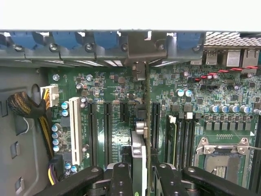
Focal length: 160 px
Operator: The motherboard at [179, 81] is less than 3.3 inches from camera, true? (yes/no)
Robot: No.
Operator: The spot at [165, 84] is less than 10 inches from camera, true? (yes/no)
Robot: Yes.
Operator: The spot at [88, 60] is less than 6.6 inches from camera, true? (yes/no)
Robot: Yes.
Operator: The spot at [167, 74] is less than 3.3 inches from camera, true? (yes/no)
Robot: No.
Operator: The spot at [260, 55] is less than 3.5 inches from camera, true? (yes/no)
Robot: No.
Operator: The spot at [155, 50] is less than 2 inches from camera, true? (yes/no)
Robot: No.
